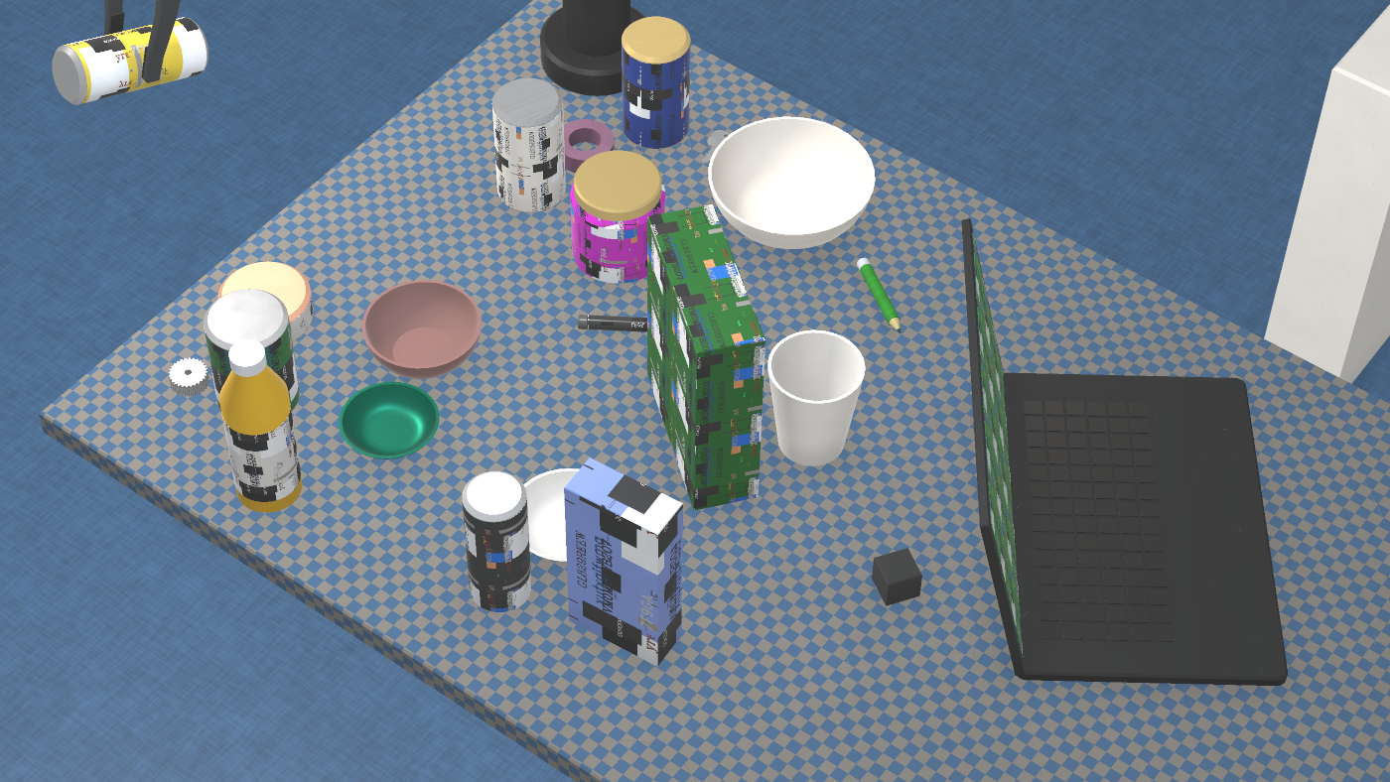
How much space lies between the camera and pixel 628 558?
2.224 metres

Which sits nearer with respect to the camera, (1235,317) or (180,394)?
(180,394)

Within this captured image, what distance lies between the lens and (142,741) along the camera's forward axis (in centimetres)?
337.8

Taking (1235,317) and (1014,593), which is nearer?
(1014,593)

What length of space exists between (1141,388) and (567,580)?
0.556 metres

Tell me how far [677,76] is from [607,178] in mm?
157

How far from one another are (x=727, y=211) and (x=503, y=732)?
0.566m

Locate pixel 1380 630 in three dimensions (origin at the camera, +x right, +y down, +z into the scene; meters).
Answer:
(0.582, 0.204, 2.348)

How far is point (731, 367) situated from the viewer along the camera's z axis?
7.514 feet

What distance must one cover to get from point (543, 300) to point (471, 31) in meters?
1.716

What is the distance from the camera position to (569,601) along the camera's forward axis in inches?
91.42

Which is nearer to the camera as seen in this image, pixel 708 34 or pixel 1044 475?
pixel 1044 475

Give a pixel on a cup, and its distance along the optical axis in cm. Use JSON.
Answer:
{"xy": [814, 394], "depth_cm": 247.5}

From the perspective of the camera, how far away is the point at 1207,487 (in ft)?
7.980

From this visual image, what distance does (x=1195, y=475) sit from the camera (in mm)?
2441

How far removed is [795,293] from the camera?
2.594 m

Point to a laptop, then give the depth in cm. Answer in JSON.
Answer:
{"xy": [1121, 520], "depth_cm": 240.6}

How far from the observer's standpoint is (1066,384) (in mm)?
2509

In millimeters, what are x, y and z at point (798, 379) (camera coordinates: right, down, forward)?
(92, -10, 2460)
